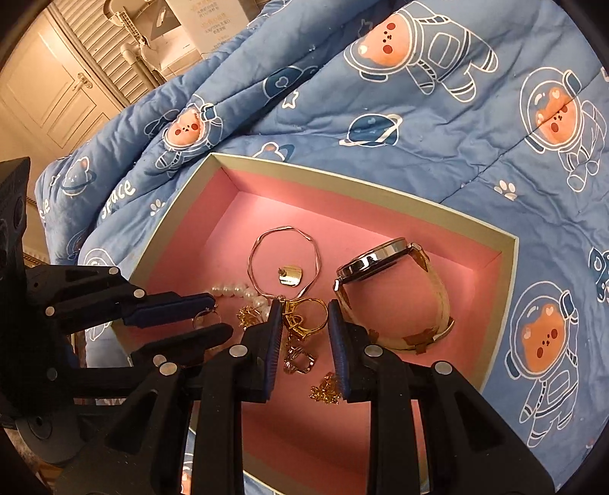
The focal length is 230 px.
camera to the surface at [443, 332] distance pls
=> 95mm
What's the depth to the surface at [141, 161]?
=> 194mm
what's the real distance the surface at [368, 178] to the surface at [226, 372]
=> 149mm
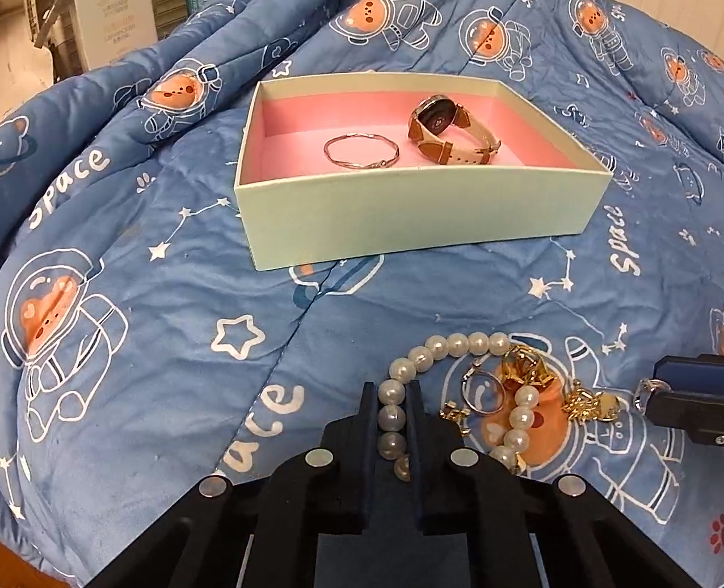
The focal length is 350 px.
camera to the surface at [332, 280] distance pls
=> 162mm
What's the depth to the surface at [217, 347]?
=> 135mm
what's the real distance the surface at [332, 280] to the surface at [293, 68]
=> 245mm
